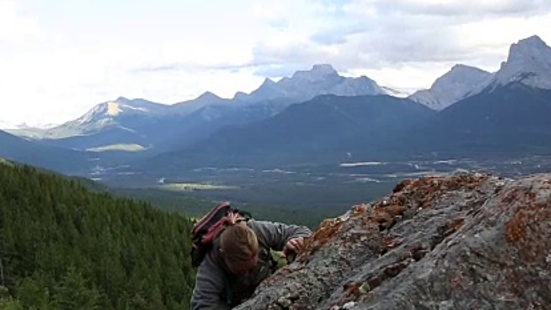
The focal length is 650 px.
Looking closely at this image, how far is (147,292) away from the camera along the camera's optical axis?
76.1 m

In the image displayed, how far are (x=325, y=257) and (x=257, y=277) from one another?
1.28m

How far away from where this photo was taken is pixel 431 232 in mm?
6489

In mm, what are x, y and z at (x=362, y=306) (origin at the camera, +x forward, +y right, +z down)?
(5481, 740, 1285)

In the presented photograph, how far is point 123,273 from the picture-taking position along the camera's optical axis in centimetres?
7817

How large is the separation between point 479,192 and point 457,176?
2.33ft

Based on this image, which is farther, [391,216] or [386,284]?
[391,216]

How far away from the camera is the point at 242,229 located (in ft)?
24.9

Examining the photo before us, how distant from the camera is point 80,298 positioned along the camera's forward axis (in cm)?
3762

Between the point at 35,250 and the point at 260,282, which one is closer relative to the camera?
the point at 260,282

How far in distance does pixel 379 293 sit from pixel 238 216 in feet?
10.3

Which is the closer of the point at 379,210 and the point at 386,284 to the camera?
the point at 386,284

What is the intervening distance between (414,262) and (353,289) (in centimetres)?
65

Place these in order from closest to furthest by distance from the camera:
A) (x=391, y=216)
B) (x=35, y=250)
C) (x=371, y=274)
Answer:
(x=371, y=274) → (x=391, y=216) → (x=35, y=250)

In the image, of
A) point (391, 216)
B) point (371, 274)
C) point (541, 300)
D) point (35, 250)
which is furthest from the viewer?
point (35, 250)

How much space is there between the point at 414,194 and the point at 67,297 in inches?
1292

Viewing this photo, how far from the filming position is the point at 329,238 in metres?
7.57

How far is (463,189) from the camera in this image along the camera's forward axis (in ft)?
23.8

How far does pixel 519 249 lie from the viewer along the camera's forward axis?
202 inches

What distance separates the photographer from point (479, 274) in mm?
5053

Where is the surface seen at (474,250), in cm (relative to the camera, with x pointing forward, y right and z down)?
(522, 161, 78)

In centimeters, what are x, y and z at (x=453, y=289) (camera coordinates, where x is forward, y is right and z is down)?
(504, 139, 105)

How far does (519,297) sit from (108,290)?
7643cm
